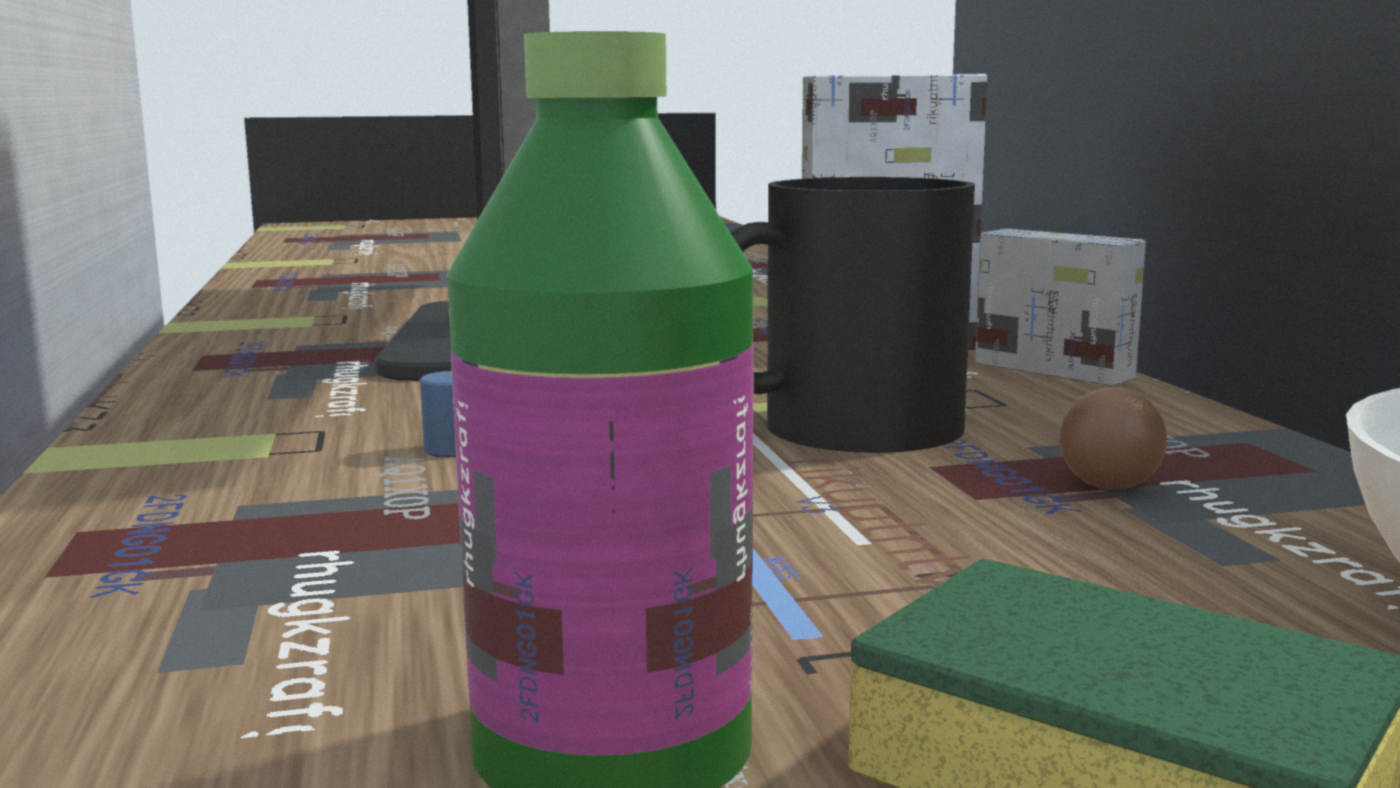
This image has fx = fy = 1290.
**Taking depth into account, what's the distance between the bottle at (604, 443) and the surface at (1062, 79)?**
Around 131.1 centimetres.

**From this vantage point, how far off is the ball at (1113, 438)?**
Around 48.1 centimetres.

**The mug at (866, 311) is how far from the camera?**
Around 54.1 centimetres.

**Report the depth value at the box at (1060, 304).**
Around 68.8 centimetres.

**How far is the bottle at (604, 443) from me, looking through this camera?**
Around 25.9 centimetres.

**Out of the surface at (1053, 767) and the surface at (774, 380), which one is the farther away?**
The surface at (774, 380).

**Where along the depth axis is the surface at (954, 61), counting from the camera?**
Around 171.6 centimetres.

